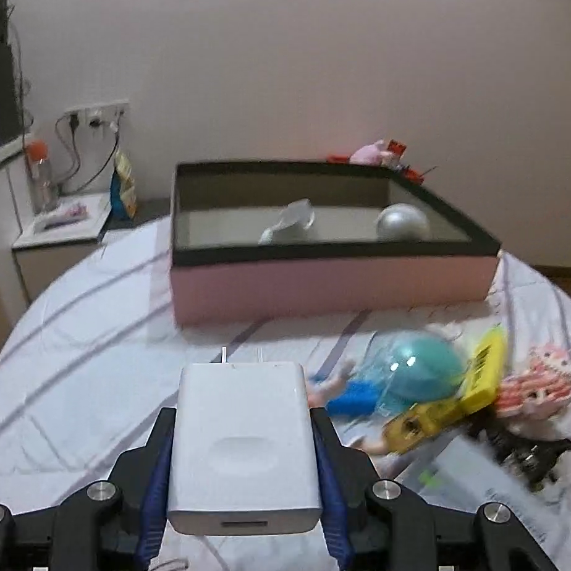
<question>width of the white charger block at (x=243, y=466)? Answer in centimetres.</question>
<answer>I'd say 3.7 cm.</answer>
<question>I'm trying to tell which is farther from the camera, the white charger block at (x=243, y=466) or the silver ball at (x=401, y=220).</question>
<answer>The silver ball is farther.</answer>
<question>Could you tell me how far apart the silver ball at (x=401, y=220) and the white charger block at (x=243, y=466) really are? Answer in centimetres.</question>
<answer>~25.3 cm</answer>
